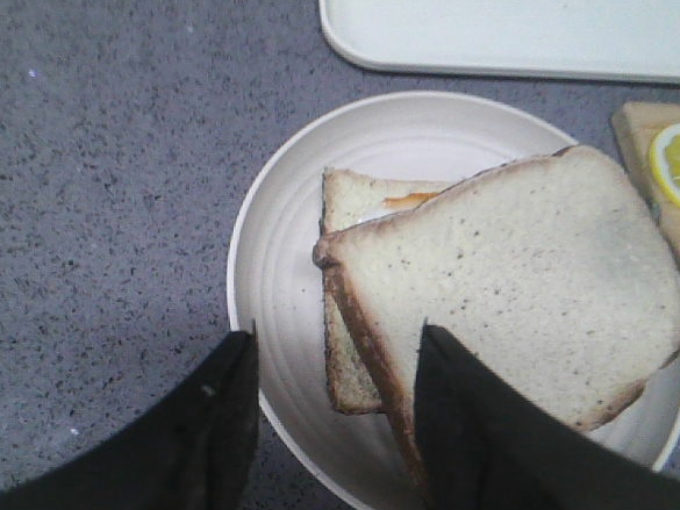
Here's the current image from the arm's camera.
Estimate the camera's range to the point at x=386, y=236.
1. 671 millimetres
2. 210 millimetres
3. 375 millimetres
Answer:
2.
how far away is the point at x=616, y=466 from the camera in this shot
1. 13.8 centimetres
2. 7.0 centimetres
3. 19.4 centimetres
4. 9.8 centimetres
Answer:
2.
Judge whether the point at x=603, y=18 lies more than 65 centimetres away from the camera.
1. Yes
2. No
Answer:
2.
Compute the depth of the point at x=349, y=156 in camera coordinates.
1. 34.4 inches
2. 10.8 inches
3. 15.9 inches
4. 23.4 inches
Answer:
2.
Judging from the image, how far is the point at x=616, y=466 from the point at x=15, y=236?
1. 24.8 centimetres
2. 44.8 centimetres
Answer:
1.
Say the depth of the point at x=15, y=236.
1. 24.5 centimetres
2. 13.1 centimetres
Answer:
1.
